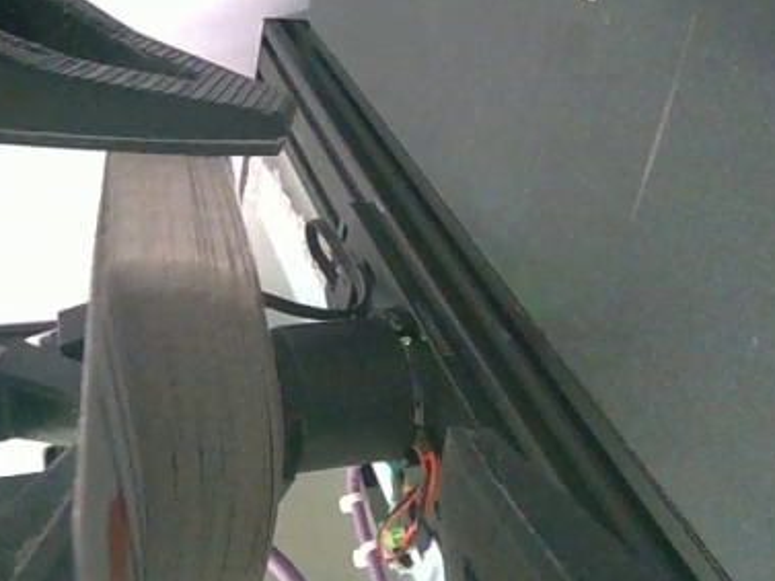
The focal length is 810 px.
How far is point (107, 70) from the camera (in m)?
0.11
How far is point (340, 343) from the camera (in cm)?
33.5
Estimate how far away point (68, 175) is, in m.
0.62
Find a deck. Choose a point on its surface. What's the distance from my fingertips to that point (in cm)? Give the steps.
Where the fingertips would meet: at (292, 471), depth ≈ 9.6 cm
Deck: at (175, 395), depth ≈ 8.3 cm
Ahead = object depth - fingertip depth = 8.3 - 9.6 = -1.3 cm
Right of the fingertips ≈ -1.2 cm
Down from the fingertips ≈ -1.2 cm
Straight-line distance = √(ahead² + right² + down²) = √((-1.3)² + (-1.2)² + (-1.2)²) = 2.1 cm
